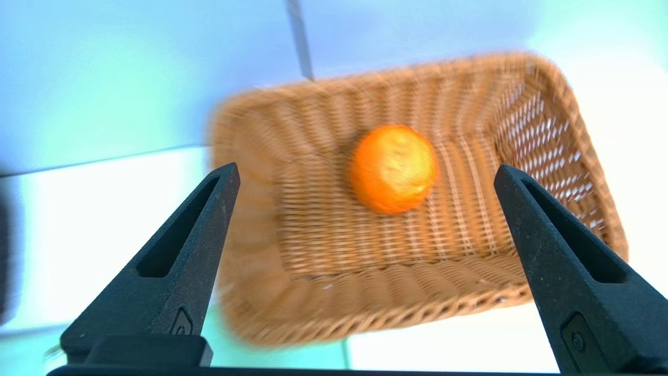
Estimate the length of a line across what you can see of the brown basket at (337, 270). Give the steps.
Actual size ≈ 20.1 cm
Edge pixels: (390, 71), (431, 320)
Size in the image = √((431 − 390)² + (320 − 71)²) = 252 px
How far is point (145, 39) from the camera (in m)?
0.222
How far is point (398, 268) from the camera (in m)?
0.308
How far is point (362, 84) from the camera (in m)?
0.290
